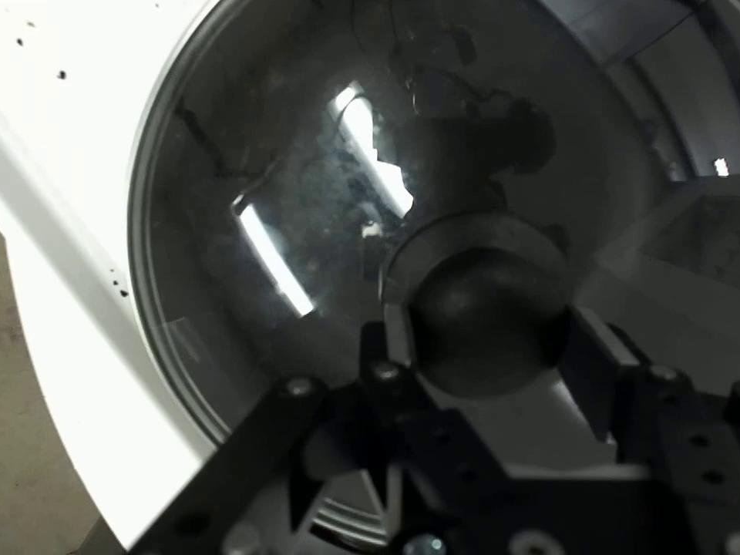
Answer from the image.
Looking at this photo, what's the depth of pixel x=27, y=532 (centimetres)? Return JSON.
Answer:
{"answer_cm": 146.8}
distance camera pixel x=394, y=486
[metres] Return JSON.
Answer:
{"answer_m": 0.106}
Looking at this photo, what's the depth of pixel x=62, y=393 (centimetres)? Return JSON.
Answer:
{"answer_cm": 38.6}
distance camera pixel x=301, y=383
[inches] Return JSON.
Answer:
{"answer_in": 4.6}
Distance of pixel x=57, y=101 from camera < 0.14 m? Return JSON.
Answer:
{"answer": false}
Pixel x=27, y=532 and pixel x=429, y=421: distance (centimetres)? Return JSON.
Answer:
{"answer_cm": 174.8}
